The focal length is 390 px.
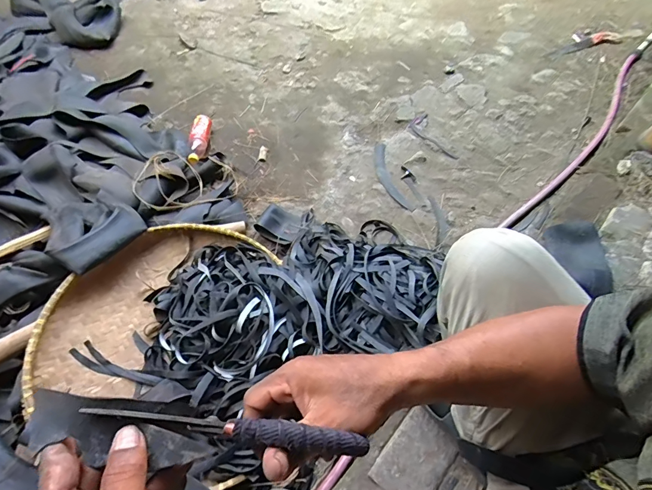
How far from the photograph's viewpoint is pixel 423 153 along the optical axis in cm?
116.9

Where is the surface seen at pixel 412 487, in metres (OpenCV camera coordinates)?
(0.147, 0.413, 0.660)

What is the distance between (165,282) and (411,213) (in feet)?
2.159

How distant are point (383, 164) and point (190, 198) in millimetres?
579

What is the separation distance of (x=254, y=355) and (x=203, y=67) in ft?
3.458

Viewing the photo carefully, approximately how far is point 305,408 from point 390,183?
909 mm

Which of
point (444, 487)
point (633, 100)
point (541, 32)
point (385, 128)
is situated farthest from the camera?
point (541, 32)

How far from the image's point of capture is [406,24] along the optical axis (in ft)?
4.837

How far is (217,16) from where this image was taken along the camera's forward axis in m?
1.466

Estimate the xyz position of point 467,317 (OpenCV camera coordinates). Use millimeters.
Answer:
(158, 80, 431)

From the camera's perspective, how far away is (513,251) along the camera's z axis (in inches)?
16.62

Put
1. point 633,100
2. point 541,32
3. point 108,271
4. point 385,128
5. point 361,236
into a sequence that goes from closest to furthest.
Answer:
point 108,271 → point 361,236 → point 385,128 → point 633,100 → point 541,32

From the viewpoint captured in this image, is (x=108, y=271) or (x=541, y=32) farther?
(x=541, y=32)

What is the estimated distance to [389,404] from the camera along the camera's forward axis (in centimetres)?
30.0

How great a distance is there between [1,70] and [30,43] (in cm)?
16.5

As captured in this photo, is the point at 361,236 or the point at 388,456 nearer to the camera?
the point at 388,456

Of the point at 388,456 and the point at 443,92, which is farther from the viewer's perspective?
the point at 443,92

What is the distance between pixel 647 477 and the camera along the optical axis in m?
0.263

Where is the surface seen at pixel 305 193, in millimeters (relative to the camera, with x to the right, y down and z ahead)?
(-58, -149, 1128)

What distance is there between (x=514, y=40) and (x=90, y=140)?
1.517 m

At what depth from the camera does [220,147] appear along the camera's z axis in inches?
47.18

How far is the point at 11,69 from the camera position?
118.4cm

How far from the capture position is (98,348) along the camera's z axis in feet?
2.590
